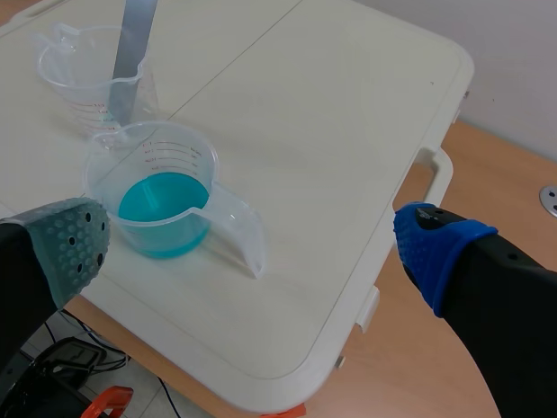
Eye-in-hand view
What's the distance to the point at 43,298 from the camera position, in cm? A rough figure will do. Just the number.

9

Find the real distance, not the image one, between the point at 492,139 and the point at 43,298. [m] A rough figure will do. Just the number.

0.85

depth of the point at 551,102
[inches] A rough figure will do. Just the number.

25

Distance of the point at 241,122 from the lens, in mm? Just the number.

403

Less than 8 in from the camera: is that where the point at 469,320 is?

yes

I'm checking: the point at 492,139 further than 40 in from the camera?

no

